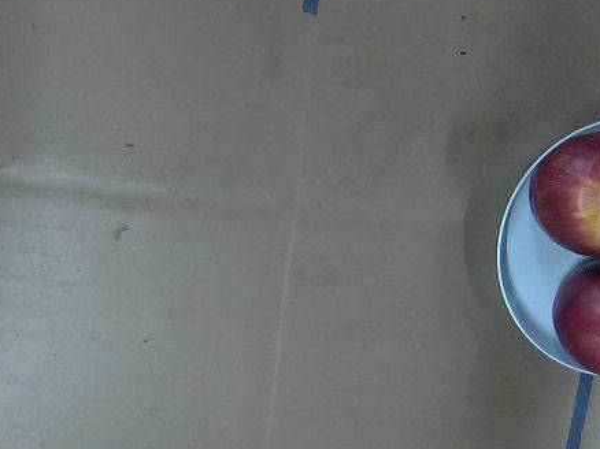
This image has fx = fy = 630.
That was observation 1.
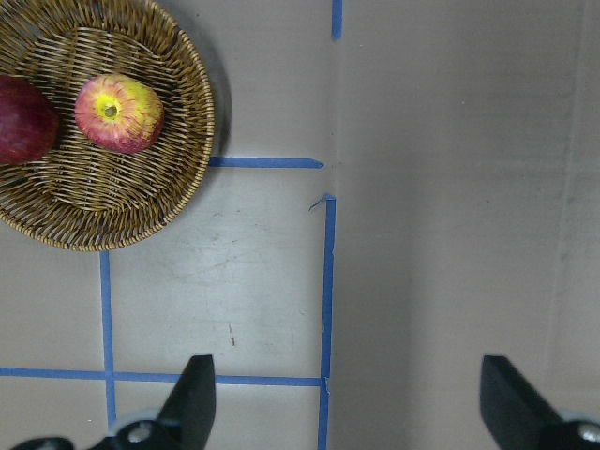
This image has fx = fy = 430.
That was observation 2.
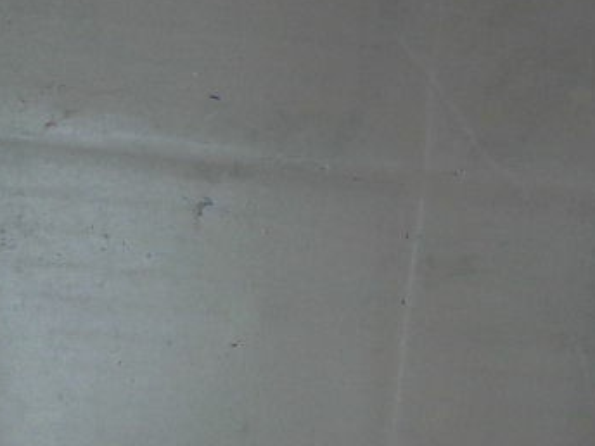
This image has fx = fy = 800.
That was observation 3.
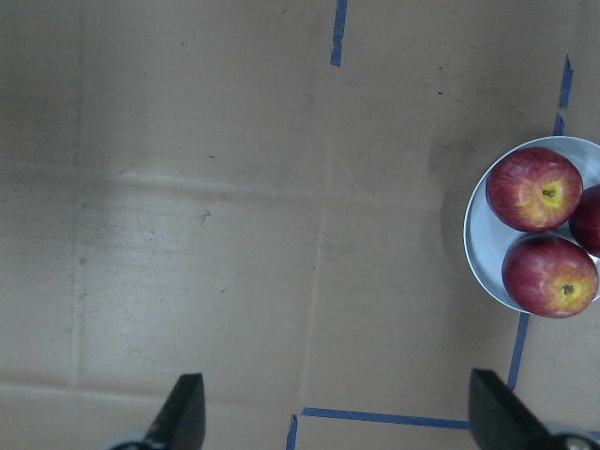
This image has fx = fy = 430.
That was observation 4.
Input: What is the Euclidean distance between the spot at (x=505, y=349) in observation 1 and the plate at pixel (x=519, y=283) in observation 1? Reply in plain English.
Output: Around 5.2 cm.
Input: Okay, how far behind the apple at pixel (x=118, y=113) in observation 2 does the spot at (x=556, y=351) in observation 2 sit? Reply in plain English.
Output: Roughly 9.6 cm farther from the camera.
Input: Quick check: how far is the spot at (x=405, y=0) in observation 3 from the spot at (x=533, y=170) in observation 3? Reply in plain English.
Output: roughly 11.8 cm
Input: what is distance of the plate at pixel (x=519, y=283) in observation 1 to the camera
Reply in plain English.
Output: Somewhere near 46.9 cm.
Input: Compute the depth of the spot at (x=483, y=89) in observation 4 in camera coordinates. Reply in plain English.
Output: 43.9 cm or so.
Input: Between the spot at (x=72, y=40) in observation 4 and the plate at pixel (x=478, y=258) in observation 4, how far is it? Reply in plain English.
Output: About 46.6 cm, straight-line.
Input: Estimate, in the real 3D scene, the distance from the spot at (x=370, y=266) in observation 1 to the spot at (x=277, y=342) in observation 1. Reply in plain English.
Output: Straight line: 8.9 cm.
